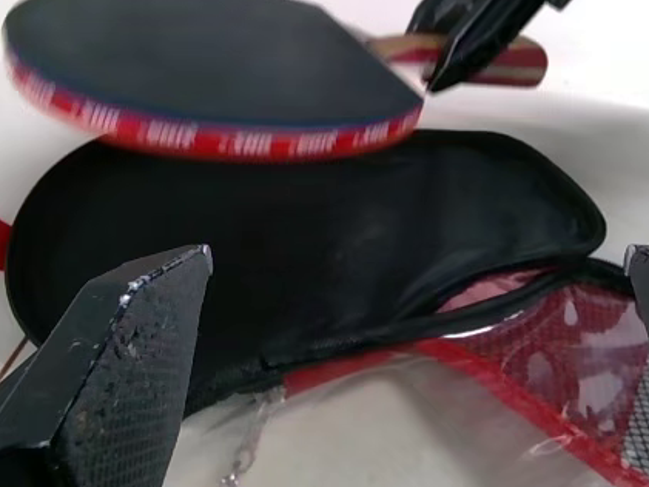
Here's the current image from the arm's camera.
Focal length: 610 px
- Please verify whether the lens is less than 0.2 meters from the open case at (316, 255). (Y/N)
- N
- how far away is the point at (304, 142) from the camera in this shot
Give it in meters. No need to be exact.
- That's 0.21 meters.
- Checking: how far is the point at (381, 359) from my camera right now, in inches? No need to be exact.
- About 10 inches from the camera.
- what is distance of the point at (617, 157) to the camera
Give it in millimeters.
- It's 358 millimeters away.
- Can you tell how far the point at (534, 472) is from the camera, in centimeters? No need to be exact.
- Close to 22 centimeters.
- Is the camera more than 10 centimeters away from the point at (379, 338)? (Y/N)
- Y
